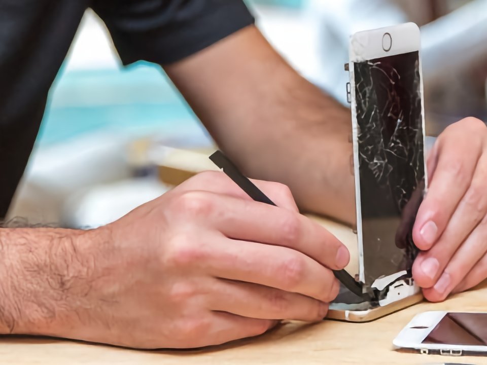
The smartphone @ (x=385, y=157) from the black plastic opening tool @ (x=266, y=199), distance? Answer in meters. Leave out the unit. 0.075
Let me know the length of the smartphone @ (x=385, y=157). Answer in meters. Leave out the unit. 0.153
